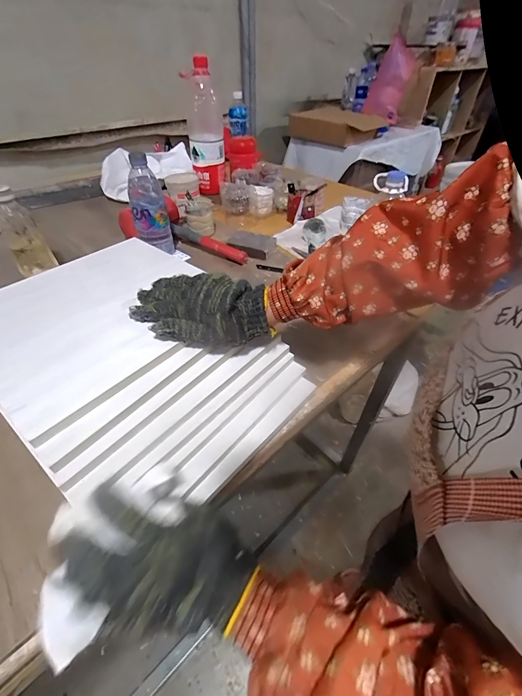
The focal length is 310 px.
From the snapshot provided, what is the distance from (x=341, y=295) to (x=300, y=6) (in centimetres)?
171.3

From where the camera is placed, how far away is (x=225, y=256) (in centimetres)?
65.7

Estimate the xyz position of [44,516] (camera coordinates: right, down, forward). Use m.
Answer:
(-0.212, 0.165, 0.301)

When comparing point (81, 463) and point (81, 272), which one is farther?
point (81, 272)

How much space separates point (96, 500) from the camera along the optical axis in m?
0.253

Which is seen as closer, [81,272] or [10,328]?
[10,328]

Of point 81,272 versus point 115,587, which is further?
point 81,272

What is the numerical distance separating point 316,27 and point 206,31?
568 millimetres

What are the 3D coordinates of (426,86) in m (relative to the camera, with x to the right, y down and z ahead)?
(0.879, -1.387, 1.626)

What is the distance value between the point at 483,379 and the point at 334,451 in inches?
42.74

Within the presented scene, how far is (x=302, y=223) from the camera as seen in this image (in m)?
0.773

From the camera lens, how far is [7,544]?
0.285 meters

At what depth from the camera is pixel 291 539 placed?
1.015 meters

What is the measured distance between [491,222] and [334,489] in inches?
42.61

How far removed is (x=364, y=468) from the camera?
45.86 inches

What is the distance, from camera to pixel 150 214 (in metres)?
0.599

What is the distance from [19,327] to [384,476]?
119.6 cm

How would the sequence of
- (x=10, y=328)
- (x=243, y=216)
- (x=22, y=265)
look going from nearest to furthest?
(x=10, y=328) < (x=22, y=265) < (x=243, y=216)

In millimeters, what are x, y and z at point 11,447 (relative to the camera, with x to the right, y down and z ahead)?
(-286, 114, 352)

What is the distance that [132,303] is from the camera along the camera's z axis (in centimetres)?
40.0

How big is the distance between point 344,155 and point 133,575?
1.536 metres

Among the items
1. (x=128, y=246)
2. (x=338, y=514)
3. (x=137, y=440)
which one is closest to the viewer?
(x=137, y=440)

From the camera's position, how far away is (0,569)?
0.891ft
